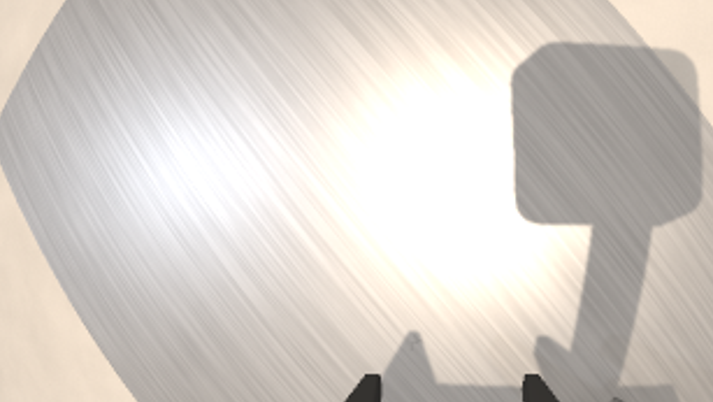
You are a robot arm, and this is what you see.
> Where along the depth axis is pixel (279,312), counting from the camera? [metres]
0.172 metres
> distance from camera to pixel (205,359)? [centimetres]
18.5 centimetres
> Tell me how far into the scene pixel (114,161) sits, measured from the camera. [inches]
7.6 inches
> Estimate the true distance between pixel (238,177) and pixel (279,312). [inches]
2.0 inches
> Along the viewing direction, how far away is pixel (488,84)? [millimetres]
144 millimetres
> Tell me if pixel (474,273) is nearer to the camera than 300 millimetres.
yes
